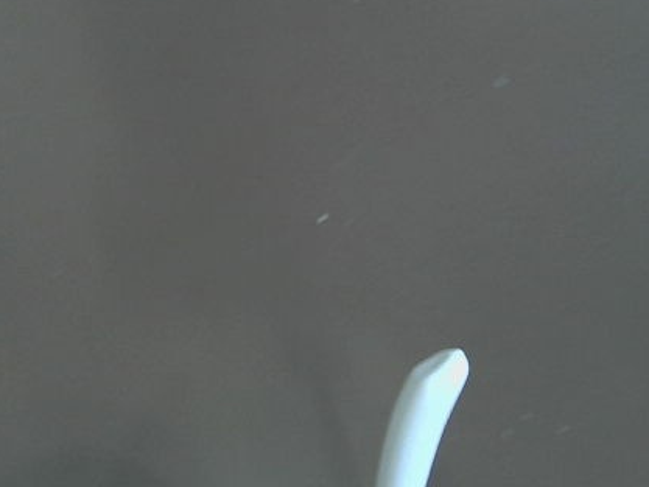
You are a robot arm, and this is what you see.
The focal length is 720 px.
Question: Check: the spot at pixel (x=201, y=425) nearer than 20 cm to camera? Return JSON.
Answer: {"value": false}

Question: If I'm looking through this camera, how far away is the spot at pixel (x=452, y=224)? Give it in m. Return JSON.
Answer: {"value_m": 0.237}

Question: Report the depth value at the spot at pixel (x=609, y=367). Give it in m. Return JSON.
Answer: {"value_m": 0.225}

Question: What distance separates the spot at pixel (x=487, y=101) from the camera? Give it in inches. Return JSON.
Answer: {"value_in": 9.1}

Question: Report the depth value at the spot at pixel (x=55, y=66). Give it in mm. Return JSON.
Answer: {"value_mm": 270}

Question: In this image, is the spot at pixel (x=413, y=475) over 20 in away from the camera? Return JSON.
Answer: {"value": false}

